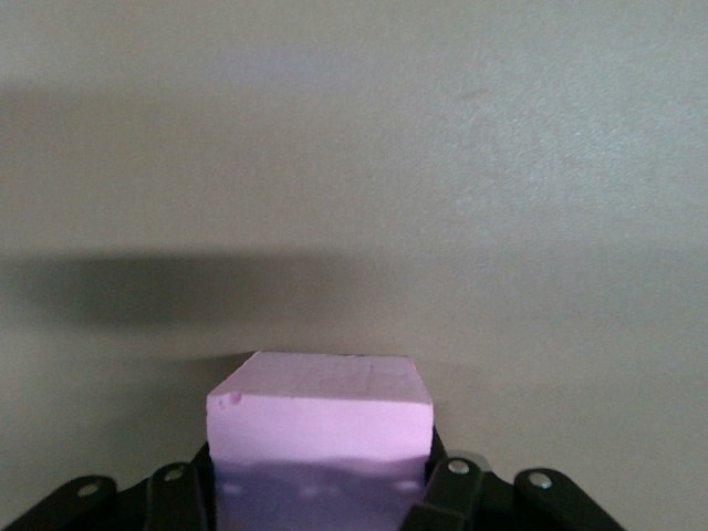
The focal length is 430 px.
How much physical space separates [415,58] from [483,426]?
147mm

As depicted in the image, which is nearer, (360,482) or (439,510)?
(439,510)

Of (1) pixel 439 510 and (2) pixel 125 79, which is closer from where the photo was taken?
(1) pixel 439 510

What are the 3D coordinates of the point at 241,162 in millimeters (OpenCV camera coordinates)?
(-44, -40, 164)

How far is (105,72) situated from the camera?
0.161 m

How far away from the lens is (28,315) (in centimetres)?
17.3

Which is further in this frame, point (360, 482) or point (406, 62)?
point (406, 62)

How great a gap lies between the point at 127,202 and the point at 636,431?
22.5 centimetres

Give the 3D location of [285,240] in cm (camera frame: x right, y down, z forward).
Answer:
(-2.7, -1.0, 16.7)

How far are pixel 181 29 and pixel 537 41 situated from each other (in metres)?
0.132

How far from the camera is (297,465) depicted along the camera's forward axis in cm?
11.6

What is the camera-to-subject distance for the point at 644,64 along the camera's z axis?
0.157m

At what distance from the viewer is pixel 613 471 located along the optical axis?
176 mm

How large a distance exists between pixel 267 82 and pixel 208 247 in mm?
67

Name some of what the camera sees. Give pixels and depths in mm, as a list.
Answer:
- pink block (321,426): 114 mm

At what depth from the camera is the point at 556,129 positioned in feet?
0.526

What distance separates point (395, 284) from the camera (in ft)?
0.552

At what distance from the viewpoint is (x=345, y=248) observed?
0.547 feet
